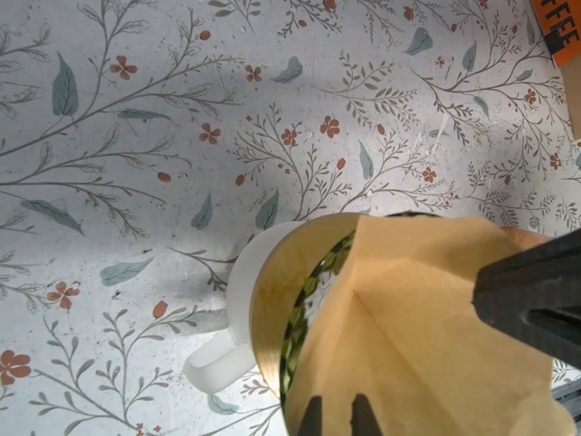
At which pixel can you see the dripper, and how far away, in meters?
(272, 296), 0.135 meters

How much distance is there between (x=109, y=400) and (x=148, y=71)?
205mm

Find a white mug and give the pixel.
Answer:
(240, 272)

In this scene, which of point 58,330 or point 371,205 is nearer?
point 58,330

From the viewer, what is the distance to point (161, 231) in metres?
0.23

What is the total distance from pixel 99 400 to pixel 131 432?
0.03 m

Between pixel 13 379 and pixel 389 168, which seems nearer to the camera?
pixel 13 379

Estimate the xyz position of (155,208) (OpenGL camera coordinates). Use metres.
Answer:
(-0.089, 0.005, -0.227)

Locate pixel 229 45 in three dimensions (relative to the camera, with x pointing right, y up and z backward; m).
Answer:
(-0.042, 0.117, -0.243)

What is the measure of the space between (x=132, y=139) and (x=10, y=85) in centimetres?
6.5

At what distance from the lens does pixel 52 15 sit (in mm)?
220

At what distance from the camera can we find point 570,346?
77mm

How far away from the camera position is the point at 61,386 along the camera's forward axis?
21.1cm

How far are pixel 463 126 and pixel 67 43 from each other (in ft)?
1.03

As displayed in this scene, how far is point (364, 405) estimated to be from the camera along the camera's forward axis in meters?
0.08

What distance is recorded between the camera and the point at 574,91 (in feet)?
1.03

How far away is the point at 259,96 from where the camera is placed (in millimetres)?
246

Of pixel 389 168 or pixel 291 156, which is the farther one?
pixel 389 168

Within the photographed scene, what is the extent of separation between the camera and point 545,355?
0.10 meters
